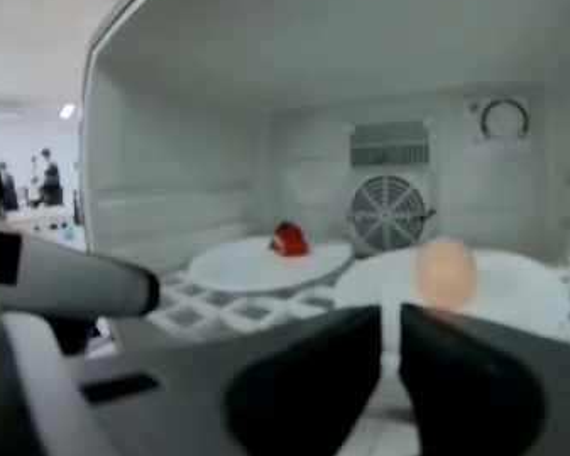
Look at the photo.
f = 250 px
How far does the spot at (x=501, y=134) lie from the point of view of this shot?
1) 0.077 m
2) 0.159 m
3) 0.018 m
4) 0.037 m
2) 0.159 m
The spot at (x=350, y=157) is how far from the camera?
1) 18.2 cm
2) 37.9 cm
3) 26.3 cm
3) 26.3 cm
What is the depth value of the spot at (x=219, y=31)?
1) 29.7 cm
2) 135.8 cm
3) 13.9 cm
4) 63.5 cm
3) 13.9 cm
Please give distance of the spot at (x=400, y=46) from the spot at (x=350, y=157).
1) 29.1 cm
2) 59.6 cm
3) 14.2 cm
3) 14.2 cm
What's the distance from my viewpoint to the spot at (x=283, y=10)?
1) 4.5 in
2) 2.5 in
1) 4.5 in
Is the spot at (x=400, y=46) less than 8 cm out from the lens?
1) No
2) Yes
1) No
